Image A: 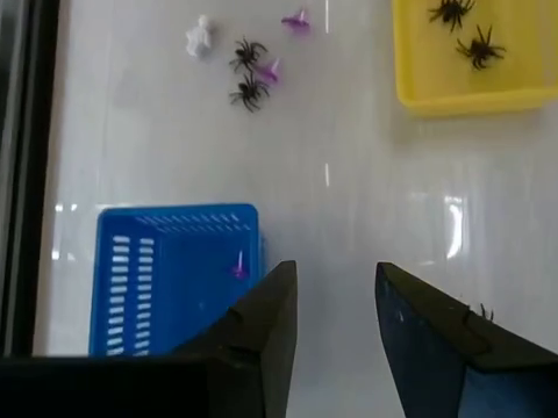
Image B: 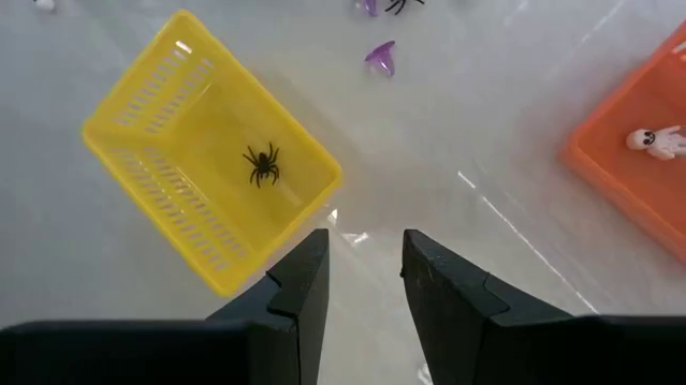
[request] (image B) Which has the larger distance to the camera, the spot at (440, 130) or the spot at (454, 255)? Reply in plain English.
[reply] Comparing the spot at (440, 130) with the spot at (454, 255), the object at greater depth is the spot at (440, 130).
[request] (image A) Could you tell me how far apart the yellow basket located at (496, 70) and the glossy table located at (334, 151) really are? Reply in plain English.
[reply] The direct distance between the yellow basket located at (496, 70) and the glossy table located at (334, 151) works out to 12.9 cm.
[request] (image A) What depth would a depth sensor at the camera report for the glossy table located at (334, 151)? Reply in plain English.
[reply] The depth of the glossy table located at (334, 151) is 28.6 cm.
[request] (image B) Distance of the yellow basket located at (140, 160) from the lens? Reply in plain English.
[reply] The depth of the yellow basket located at (140, 160) is 25.4 cm.
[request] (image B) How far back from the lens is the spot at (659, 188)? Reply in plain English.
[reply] The distance from the camera to the spot at (659, 188) comes out to 22.4 cm.
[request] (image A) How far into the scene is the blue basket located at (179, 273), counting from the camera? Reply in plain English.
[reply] The blue basket located at (179, 273) sits 30.1 cm from the camera.
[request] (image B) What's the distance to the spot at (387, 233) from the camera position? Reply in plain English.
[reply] The camera depth at the spot at (387, 233) is 25.8 cm.
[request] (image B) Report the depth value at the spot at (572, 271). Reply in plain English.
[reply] The estimated depth of the spot at (572, 271) from the camera is 23.8 cm.
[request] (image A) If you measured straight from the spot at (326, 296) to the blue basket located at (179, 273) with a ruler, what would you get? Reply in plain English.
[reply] A straight line from the spot at (326, 296) to the blue basket located at (179, 273) would be 11.7 cm long.
